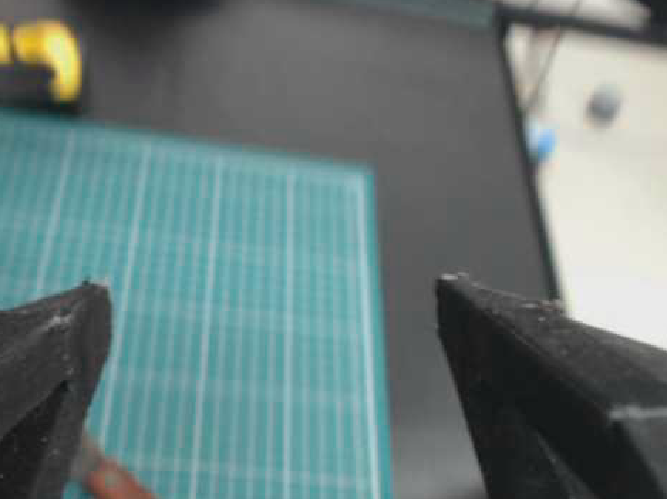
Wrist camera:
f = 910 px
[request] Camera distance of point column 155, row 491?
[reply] Point column 155, row 491 sits about 18.2 in away.
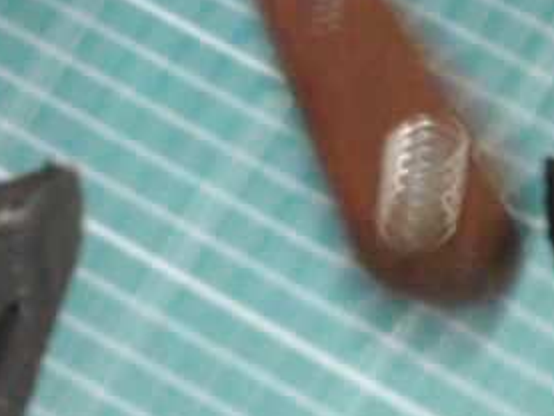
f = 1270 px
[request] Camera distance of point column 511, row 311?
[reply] Point column 511, row 311 sits about 11.5 in away.
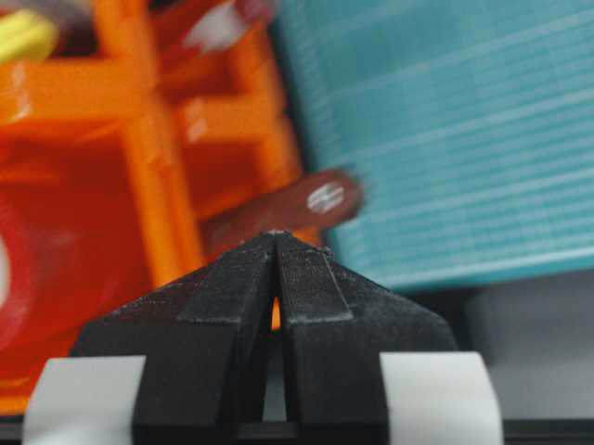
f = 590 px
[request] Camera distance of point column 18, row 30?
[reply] Point column 18, row 30 sits about 8.9 in away.
